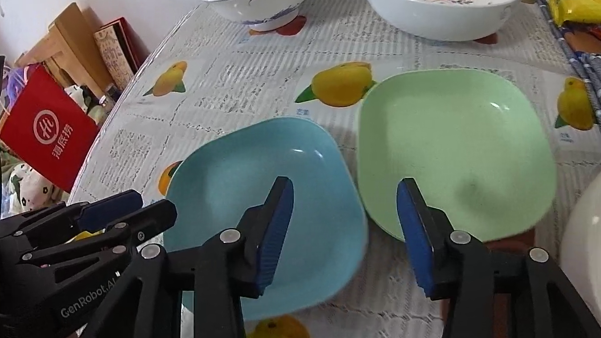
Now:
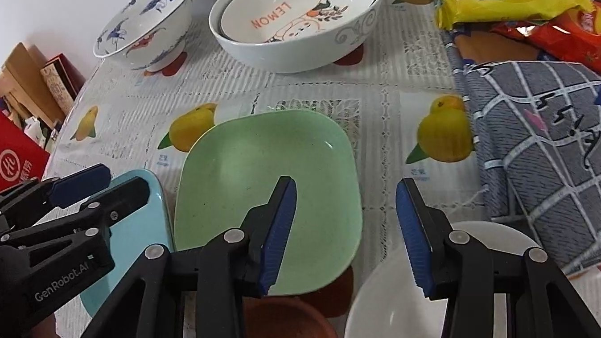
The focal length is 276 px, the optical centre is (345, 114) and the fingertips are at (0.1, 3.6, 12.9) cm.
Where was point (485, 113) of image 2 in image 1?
out of view
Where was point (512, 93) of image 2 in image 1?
out of view
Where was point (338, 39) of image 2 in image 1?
[502, 15]
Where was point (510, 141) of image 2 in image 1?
out of view
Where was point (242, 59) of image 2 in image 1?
[399, 19]
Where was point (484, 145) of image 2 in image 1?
out of view
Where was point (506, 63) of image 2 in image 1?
out of view
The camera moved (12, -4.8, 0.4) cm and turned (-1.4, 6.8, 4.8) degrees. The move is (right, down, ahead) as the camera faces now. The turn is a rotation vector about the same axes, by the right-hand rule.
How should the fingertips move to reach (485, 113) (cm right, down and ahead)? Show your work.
Match in image 1: out of view, so can't triangulate
Estimated depth ~ 18.8 cm
Right of the camera ~ 10.5 cm
Down from the camera ~ -0.1 cm
From the fingertips = (right, down, depth) - fingertips = (10.5, -0.1, 18.8) - (0.1, 3.6, 12.9) = (10.4, -3.7, 5.9) cm
Between the fingers? no
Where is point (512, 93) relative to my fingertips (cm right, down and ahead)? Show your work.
Match in image 1: out of view, so can't triangulate
Estimated depth ~ 19.2 cm
Right of the camera ~ 13.4 cm
Down from the camera ~ -1.7 cm
From the fingertips = (right, down, depth) - fingertips = (13.4, -1.7, 19.2) - (0.1, 3.6, 12.9) = (13.3, -5.3, 6.3) cm
Between the fingers? no
